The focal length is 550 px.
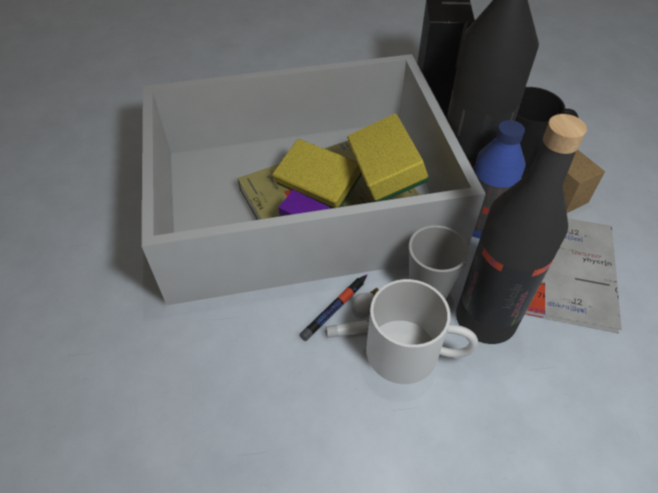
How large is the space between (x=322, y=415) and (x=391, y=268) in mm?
221

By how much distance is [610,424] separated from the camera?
1.985ft

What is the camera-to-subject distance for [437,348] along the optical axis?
0.591 m

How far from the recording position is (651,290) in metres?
0.715

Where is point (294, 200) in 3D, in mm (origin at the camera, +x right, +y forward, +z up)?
(-45, 718, 60)

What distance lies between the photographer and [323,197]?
0.745 meters

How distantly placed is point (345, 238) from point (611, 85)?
648 mm

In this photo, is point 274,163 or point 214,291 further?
point 274,163

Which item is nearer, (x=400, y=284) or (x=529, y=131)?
(x=400, y=284)

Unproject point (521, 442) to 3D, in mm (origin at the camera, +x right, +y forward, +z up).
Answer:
(207, 593, -210)

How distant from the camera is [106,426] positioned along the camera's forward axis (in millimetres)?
604

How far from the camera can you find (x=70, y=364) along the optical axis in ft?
2.134

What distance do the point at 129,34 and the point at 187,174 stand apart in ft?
1.435

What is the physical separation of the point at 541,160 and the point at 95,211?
2.017 feet

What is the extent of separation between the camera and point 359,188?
792mm

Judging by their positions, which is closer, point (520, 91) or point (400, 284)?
point (400, 284)

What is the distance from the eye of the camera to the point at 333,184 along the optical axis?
2.460 ft
